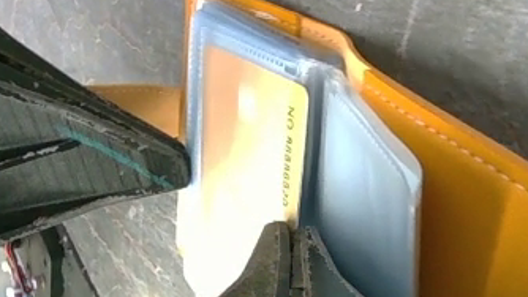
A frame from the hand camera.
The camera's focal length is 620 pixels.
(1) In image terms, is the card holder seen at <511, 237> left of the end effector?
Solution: No
